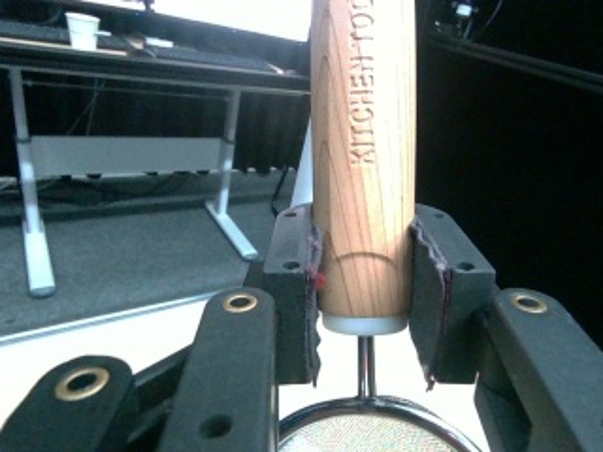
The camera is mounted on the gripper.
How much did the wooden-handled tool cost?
The photo can't tell me that.

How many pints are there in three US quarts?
There are six US pints in three US quarts.

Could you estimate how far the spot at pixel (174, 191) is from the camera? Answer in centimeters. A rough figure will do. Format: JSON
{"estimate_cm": 205}

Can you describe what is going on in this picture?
A dark gripper is holding a kitchen tool by its wooden handle, with a round metal-rimmed mesh part at the lower end over a bright surface. Behind it there is a desk with light-coloured legs and a white cup on top, standing on a grey floor. The right side of the background is mostly black.

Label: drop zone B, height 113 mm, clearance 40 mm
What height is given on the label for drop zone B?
The label gives a height of 113 mm.

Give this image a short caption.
Gripper holding a wooden-handled kitchen tool

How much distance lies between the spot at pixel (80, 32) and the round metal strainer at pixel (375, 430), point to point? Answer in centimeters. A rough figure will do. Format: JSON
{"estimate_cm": 123}

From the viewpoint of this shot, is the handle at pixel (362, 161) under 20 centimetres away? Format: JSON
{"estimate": true}

